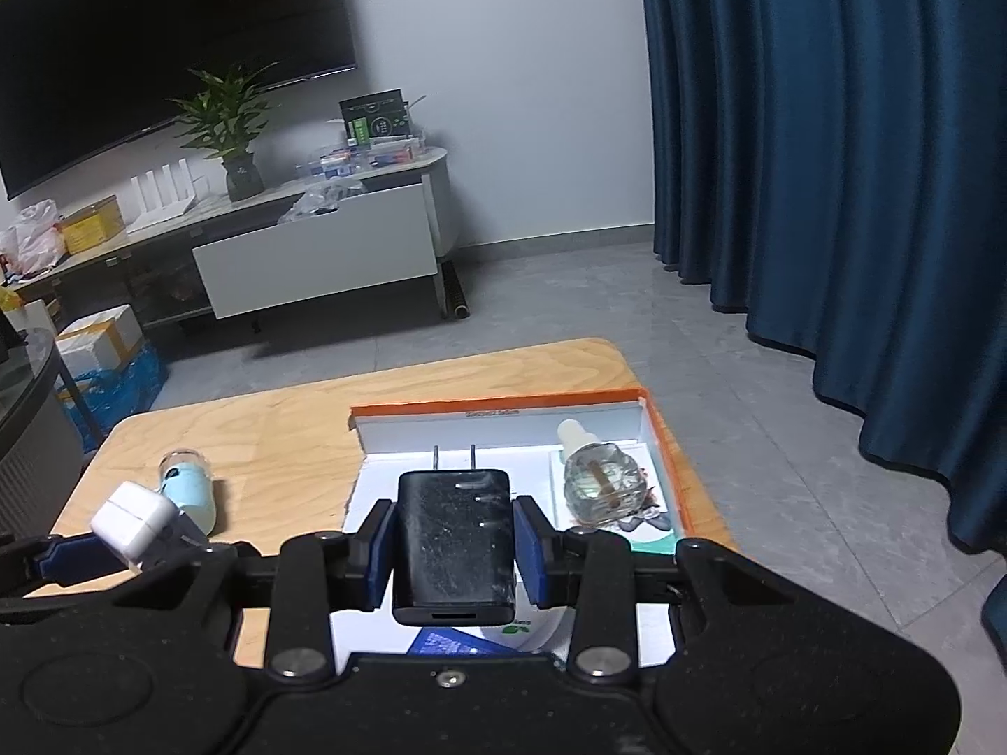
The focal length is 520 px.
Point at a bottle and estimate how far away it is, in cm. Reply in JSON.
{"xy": [605, 484], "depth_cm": 28.7}
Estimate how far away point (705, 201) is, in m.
1.271
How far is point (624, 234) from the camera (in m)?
1.695
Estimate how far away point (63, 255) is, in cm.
131.1
